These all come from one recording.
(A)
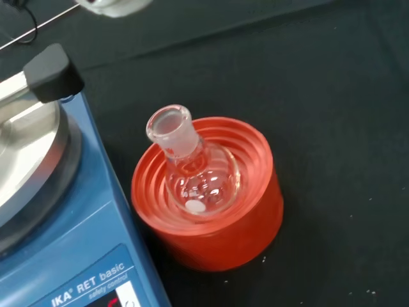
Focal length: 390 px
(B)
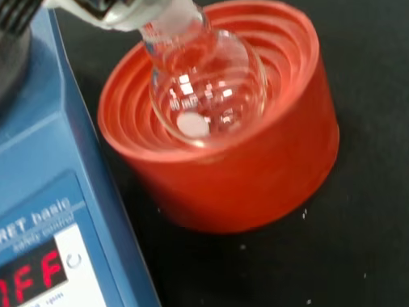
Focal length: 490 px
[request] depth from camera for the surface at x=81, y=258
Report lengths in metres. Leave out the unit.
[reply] 0.153
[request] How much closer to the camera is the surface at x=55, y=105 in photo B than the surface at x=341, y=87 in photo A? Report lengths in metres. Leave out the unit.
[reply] 0.134
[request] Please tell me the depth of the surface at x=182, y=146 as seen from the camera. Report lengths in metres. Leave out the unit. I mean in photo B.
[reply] 0.197
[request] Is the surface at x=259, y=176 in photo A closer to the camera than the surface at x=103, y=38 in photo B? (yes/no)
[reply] Yes
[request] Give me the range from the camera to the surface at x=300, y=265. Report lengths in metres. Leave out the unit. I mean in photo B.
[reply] 0.183
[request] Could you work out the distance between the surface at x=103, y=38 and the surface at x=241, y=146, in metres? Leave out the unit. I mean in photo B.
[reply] 0.213
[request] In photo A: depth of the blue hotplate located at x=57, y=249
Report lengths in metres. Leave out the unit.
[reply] 0.219
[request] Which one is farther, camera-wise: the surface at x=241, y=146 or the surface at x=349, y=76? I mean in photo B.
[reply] surface at x=349, y=76
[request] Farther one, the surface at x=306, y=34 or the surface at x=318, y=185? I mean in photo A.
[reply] surface at x=306, y=34
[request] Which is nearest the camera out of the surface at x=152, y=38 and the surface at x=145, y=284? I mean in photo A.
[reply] surface at x=145, y=284
